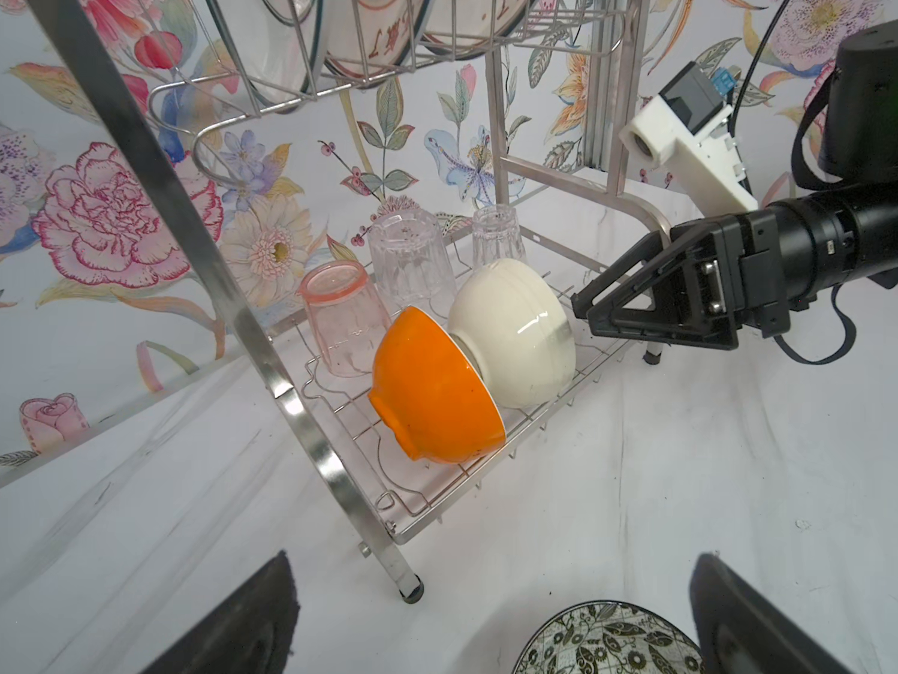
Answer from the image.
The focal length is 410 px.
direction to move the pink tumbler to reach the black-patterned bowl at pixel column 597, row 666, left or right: right
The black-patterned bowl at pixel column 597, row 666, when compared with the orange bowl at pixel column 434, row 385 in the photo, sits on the right.
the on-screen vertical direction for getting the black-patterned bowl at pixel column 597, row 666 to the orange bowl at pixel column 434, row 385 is up
